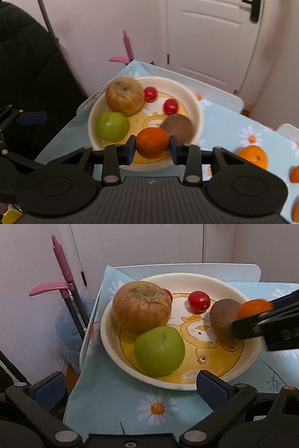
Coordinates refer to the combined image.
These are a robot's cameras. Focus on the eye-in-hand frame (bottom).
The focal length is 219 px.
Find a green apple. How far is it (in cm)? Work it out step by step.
Pixel: (159, 349)
Endpoints: (136, 359), (184, 343)
Size in pixels = √((184 - 136)² + (359 - 343)²) = 51 px
Physical size ≈ 5.2 cm
Depth = focal length × physical size / size in pixels = 219 × 5.2 / 51 = 22.3 cm
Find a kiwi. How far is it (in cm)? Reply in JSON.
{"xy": [222, 317], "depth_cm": 24.7}
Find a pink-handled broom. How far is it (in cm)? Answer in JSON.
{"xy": [64, 267], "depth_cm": 46.7}
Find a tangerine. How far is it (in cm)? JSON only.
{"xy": [252, 308], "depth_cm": 16.7}
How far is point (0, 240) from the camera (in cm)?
66.5
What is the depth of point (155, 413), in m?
0.212
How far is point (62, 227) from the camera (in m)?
1.151
